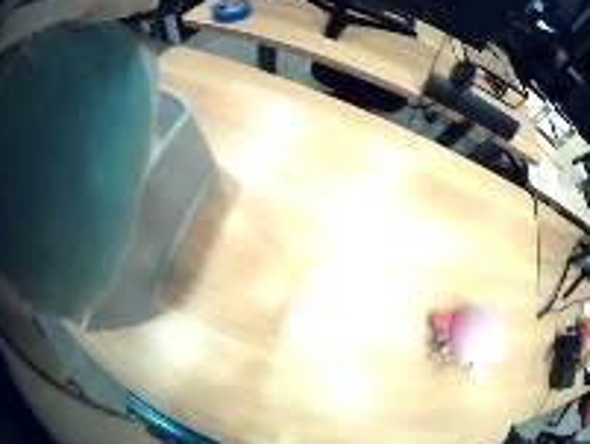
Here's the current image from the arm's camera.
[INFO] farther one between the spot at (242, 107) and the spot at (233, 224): The spot at (242, 107)
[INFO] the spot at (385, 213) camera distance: 0.409 meters
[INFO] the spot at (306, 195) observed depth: 0.417 meters
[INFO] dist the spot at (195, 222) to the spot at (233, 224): 0.072 meters
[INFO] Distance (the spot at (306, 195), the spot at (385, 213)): 0.158 meters
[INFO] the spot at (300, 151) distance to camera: 0.441 meters
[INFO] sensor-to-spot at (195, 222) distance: 0.403 meters
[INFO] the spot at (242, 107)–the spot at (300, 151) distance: 0.180 meters
